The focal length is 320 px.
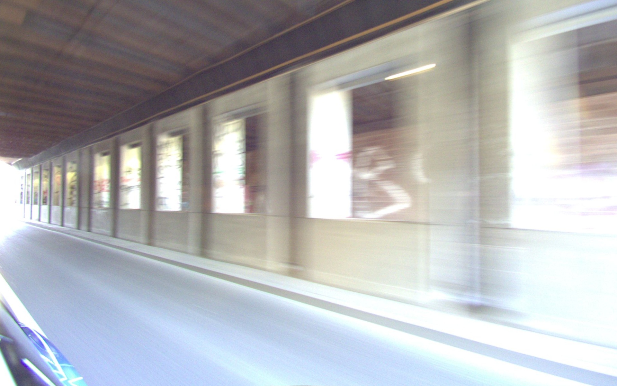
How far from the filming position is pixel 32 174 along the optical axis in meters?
24.0

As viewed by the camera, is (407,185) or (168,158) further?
(407,185)

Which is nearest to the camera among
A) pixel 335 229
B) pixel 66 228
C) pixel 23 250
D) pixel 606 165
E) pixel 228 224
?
pixel 335 229

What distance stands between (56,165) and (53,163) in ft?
2.94

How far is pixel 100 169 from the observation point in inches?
552

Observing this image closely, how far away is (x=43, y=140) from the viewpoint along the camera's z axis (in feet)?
53.6

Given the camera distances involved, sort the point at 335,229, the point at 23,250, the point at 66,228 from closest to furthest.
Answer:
the point at 335,229
the point at 23,250
the point at 66,228

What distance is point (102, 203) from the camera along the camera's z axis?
1406 centimetres

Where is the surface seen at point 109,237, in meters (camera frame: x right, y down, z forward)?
(-7.53, 1.72, 12.42)

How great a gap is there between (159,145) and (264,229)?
5254mm

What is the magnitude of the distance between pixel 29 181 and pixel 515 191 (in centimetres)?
3261

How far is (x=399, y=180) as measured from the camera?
1127cm

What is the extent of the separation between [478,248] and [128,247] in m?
10.1

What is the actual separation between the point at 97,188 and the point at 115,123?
3474mm

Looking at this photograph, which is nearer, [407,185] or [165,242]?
[165,242]

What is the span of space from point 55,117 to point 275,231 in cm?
1220

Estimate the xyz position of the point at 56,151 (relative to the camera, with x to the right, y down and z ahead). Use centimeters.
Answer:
(-1420, -228, 1842)

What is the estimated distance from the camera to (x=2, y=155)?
21916 millimetres

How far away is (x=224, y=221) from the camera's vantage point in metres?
7.36

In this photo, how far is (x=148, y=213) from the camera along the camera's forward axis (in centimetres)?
1045

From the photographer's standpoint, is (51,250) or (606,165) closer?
(606,165)

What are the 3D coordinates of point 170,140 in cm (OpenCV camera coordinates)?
(-414, -155, 995)

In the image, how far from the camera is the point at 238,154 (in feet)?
26.4
